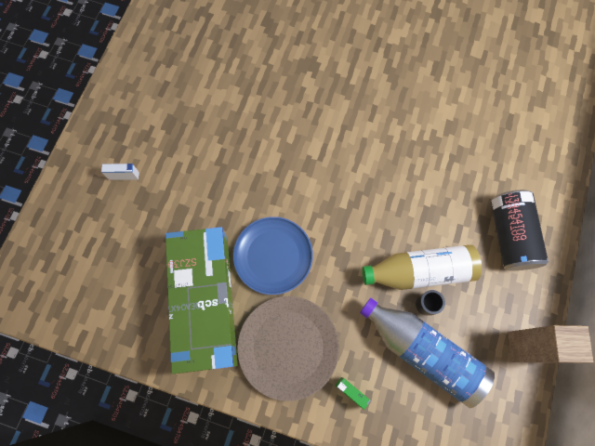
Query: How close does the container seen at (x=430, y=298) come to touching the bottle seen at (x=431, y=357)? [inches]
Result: 0.6 inches
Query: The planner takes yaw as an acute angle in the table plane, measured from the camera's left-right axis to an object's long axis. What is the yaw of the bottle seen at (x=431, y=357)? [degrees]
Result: 36 degrees
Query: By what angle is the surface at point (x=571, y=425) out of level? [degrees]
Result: 90 degrees
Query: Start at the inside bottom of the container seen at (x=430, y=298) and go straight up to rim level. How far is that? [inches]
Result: 1.4 inches
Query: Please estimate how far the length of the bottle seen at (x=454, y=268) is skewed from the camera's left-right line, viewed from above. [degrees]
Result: 7 degrees
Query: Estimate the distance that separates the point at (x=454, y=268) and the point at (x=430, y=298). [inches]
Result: 2.8 inches
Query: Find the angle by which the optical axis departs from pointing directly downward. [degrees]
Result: 16 degrees
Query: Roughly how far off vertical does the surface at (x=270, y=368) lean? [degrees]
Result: 90 degrees
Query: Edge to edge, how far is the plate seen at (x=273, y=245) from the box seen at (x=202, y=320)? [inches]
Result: 0.3 inches
